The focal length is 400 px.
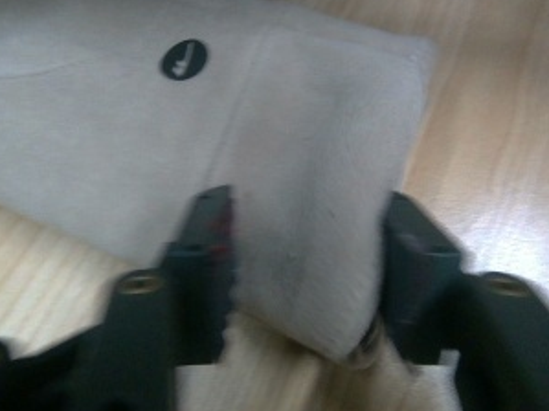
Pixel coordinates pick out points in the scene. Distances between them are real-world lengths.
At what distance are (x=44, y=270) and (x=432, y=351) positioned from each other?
110mm

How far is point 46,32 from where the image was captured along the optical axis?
0.429ft

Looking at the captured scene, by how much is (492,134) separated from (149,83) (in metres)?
0.106

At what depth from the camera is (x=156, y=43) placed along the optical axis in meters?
0.130

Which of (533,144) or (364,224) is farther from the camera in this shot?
(533,144)

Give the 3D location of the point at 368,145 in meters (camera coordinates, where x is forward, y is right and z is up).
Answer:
(0.096, 0.022, 0.014)

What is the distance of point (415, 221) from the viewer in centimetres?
8.4

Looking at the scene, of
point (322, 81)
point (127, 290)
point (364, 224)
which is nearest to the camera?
point (127, 290)

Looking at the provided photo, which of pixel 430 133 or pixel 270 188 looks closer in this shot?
pixel 270 188

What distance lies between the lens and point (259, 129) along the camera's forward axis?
0.108 m

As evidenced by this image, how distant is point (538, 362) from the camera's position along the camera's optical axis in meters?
0.055

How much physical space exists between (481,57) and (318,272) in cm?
9.9

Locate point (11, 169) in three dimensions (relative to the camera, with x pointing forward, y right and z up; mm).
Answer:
(115, -78, 11)

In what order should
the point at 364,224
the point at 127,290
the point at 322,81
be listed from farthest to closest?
1. the point at 322,81
2. the point at 364,224
3. the point at 127,290

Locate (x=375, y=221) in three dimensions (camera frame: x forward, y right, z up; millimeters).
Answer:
(88, 22, -3)

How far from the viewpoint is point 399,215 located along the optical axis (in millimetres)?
86

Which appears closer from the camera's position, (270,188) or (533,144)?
(270,188)

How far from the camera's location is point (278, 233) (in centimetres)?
9.3

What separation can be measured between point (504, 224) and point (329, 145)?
0.180ft

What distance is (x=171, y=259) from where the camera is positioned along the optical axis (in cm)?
7.1

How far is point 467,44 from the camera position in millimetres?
137

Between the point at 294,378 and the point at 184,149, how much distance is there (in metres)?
0.067

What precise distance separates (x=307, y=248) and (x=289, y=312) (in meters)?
0.015
